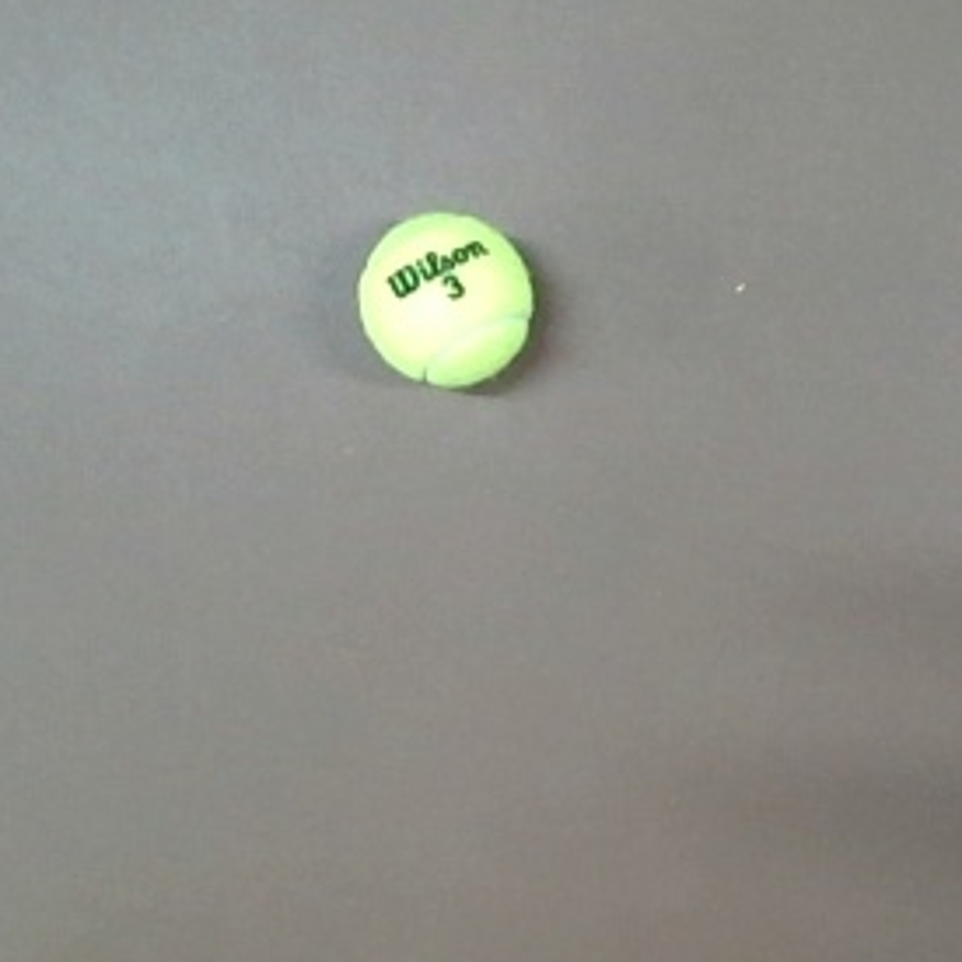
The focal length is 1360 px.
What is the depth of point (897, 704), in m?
0.62
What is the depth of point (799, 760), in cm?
62.0
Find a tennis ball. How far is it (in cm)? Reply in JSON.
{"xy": [446, 299], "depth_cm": 52.0}
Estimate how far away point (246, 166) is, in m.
0.57
